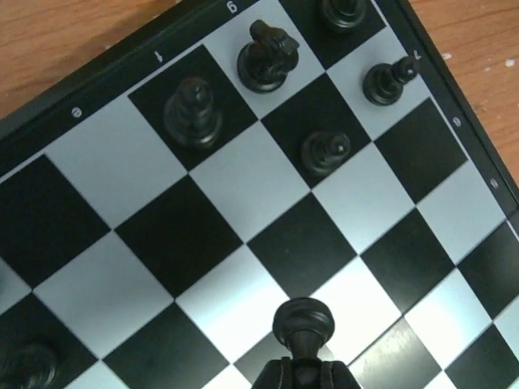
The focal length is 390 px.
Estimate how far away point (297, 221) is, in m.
0.146
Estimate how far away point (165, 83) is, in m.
0.131
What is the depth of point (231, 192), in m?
0.139
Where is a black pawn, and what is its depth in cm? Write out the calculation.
Pixel: (386, 79)
Edges: (369, 99), (412, 56)
Size in the image = √((412 - 369)² + (99 - 56)²) = 61 px
Actual size ≈ 2.3 cm
Depth = focal length · actual size / size in the image = 390 · 2.3 / 61 = 14.7 cm
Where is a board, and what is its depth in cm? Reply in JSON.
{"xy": [145, 255], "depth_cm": 13.4}
